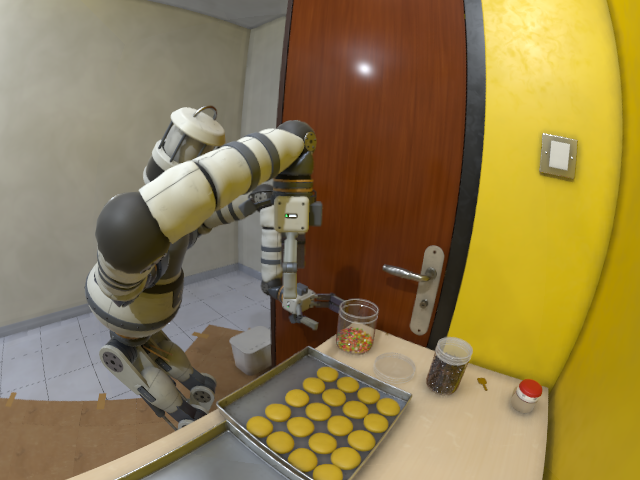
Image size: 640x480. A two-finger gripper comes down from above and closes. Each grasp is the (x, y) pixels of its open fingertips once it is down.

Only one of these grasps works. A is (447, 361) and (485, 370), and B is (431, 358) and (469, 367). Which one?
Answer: B

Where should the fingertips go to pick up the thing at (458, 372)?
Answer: [[430, 359], [469, 368]]

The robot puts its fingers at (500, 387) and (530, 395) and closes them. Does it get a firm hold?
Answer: No

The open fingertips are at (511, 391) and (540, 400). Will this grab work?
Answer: Yes

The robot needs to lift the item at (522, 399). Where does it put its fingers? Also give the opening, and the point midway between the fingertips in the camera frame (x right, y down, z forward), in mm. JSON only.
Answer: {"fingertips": [[512, 388], [540, 403]], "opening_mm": 81, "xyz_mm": [457, 346, 459]}

